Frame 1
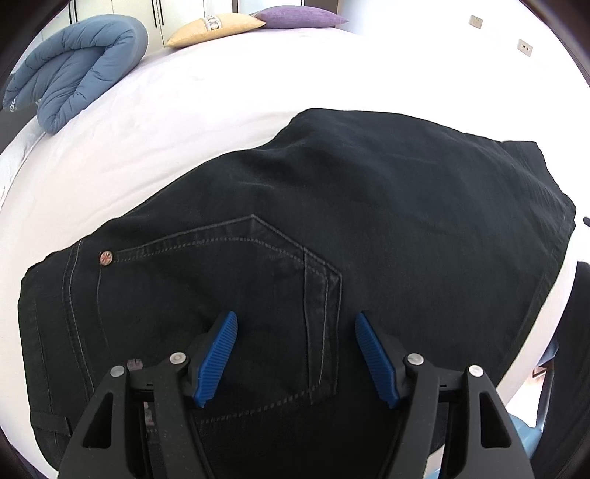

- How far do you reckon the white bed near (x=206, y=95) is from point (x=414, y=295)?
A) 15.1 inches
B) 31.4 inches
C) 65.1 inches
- A
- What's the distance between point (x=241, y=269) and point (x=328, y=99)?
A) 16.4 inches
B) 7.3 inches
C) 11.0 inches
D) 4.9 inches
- C
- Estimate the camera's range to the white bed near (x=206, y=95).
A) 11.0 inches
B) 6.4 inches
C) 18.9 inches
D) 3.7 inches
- A
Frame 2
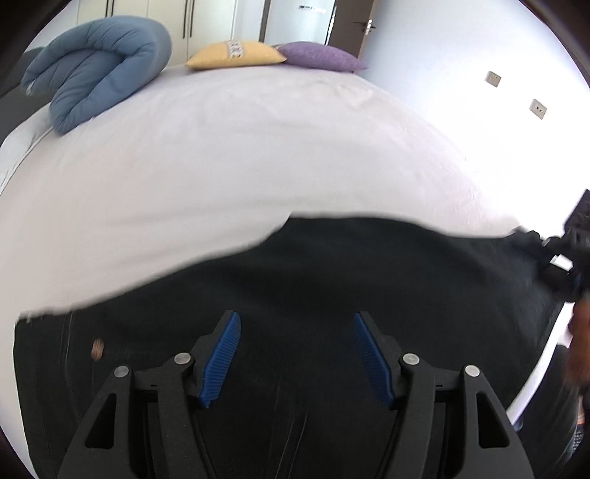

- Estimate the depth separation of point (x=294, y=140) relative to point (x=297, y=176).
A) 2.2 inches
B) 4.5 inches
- A
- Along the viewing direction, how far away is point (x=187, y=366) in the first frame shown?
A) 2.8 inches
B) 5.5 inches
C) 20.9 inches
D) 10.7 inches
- A
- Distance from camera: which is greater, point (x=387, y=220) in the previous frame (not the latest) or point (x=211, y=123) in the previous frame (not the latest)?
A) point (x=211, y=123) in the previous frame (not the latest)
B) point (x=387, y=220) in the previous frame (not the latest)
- A
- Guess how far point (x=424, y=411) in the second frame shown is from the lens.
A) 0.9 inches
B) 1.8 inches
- B
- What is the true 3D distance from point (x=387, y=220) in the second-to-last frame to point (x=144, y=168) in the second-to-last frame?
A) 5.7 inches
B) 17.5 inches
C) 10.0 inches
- C
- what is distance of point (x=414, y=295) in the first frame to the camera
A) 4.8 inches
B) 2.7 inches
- A
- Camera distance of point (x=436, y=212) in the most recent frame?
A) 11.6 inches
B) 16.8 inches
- A
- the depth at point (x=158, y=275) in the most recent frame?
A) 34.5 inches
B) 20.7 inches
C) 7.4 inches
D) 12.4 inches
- C
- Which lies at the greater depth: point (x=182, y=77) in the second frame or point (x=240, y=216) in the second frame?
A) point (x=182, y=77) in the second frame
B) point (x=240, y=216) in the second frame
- A
